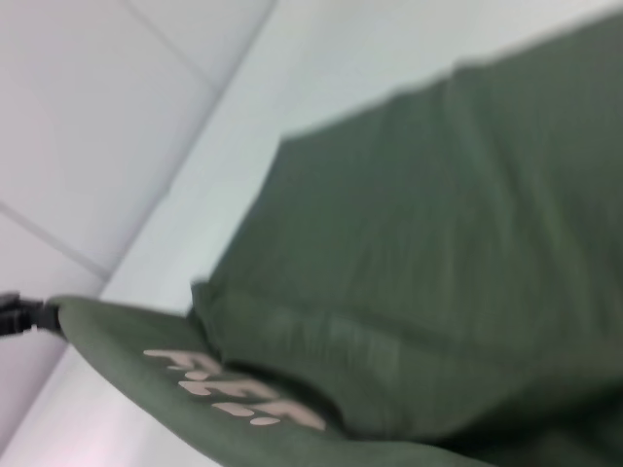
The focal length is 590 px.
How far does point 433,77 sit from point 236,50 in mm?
647

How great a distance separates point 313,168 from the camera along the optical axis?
0.61m

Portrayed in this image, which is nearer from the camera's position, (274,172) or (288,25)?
(274,172)

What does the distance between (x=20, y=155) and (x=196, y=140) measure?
0.933 ft

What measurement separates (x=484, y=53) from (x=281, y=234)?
24.6 centimetres

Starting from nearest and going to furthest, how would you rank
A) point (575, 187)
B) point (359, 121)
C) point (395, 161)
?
point (575, 187), point (395, 161), point (359, 121)

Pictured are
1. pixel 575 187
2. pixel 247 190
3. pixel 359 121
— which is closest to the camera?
pixel 575 187

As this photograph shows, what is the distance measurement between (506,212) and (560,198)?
35 mm

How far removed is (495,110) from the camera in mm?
450

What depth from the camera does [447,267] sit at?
38.9 centimetres

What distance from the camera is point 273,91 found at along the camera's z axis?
871 mm

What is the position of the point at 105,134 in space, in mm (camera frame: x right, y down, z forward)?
(-336, -160, 946)

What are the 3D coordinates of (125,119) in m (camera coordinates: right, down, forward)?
(-0.312, -0.189, 0.967)

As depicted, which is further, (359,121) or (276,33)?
(276,33)

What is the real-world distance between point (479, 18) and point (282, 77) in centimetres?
38.5

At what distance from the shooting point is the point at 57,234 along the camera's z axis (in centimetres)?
89.6

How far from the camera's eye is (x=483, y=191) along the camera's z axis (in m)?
0.41

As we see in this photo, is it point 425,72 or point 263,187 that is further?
point 263,187

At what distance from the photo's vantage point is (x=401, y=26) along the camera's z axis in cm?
66.7

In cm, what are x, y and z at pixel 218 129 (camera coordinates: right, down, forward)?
(-16.0, -17.1, 95.9)

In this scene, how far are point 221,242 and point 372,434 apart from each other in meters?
0.39

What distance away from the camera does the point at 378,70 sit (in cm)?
64.6

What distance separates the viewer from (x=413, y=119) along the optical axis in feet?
1.75
